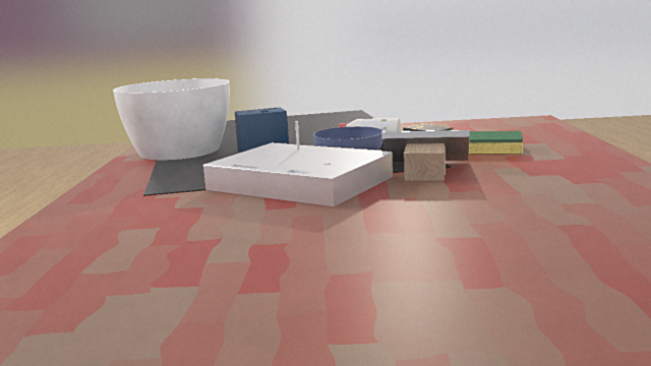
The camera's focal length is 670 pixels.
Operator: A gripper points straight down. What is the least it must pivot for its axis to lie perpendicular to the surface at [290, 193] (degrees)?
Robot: 90
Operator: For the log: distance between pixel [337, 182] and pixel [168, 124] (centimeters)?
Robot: 40.9
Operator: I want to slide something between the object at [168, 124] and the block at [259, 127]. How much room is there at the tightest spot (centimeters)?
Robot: 1.6
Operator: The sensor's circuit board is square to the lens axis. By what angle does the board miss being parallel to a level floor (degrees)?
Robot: 75
